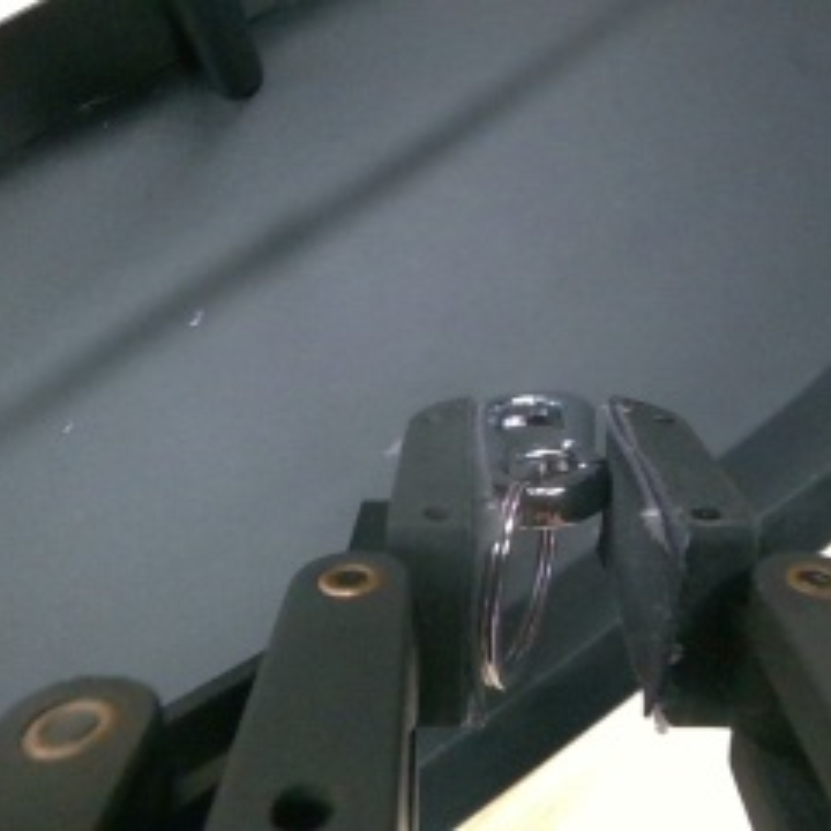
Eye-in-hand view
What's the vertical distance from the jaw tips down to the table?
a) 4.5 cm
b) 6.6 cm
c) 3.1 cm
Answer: a)
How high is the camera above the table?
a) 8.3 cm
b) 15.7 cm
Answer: b)
